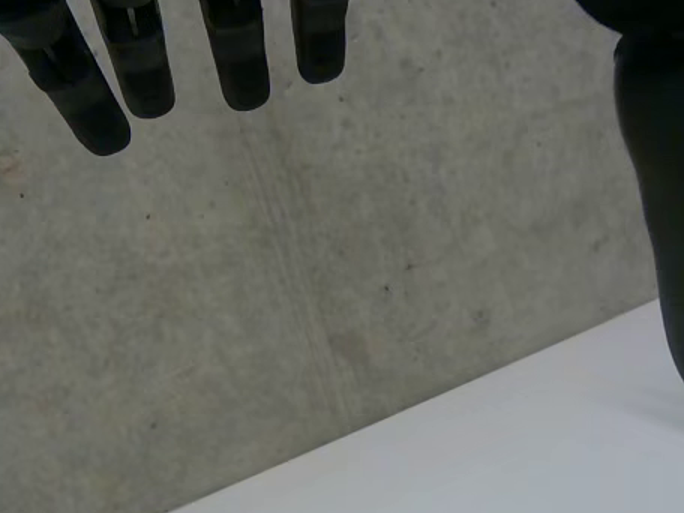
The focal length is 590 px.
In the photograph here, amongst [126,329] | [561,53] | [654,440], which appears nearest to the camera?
[654,440]

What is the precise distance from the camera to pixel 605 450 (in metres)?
0.503

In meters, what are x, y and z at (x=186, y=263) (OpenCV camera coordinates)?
(-0.170, 0.008, 0.643)

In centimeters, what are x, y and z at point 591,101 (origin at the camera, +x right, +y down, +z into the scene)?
(33.3, -20.6, 80.1)

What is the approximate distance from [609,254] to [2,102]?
0.758 meters

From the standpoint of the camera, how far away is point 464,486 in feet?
1.685

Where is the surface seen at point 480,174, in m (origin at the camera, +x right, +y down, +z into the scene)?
(0.175, -0.102, 0.752)

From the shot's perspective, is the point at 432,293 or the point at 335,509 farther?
the point at 432,293

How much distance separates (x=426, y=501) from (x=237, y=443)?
251 mm

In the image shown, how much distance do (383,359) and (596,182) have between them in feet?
1.255

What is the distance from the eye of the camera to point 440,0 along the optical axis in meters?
0.728

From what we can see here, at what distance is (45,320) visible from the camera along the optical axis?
60.0 cm

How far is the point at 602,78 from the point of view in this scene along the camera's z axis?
0.805 meters

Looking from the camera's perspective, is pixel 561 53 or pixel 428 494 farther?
pixel 561 53

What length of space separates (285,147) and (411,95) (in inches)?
6.65

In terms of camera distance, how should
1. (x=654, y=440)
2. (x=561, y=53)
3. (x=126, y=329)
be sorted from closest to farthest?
(x=654, y=440), (x=126, y=329), (x=561, y=53)

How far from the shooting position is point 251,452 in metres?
0.669

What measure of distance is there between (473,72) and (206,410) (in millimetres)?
517

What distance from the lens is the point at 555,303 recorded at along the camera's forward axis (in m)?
0.794

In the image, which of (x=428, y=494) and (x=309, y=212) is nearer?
(x=428, y=494)

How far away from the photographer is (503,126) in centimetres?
76.0

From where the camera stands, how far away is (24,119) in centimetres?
59.0

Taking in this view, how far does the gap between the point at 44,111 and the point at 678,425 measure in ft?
2.199
